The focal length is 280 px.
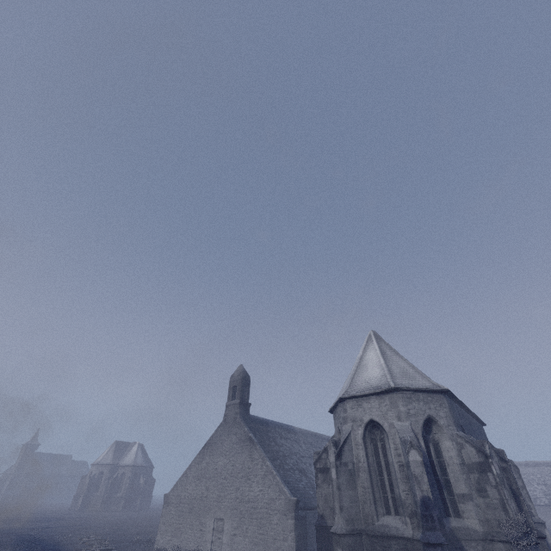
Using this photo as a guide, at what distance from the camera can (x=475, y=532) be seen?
34.3 feet

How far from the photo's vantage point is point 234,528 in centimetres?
1842

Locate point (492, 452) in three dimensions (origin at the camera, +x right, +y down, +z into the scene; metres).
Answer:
(8.95, 7.31, 11.39)

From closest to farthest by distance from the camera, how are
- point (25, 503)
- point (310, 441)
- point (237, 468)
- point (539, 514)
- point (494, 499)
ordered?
1. point (494, 499)
2. point (237, 468)
3. point (310, 441)
4. point (539, 514)
5. point (25, 503)

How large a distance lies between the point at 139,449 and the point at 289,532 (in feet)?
202

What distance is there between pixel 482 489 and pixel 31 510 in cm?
7702

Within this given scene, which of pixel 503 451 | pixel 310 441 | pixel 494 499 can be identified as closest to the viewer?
pixel 494 499

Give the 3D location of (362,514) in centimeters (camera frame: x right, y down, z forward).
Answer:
(369, 1009, 1164)

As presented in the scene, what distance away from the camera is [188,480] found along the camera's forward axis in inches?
898

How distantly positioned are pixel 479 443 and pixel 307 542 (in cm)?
1216

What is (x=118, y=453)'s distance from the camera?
61.2m

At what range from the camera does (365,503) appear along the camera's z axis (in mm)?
11789

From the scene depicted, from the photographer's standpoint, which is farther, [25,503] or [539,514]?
[25,503]

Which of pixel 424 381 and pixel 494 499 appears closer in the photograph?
pixel 494 499

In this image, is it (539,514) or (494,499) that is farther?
(539,514)

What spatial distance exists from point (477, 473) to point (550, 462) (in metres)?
61.4

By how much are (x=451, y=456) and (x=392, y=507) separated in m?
3.37

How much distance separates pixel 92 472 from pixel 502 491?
74.0 metres

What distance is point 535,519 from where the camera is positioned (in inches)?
643

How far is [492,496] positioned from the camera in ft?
35.3

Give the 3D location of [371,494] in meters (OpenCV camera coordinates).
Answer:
(4.16, 9.49, 11.94)

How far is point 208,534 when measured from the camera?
766 inches

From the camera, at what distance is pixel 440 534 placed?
31.0 feet
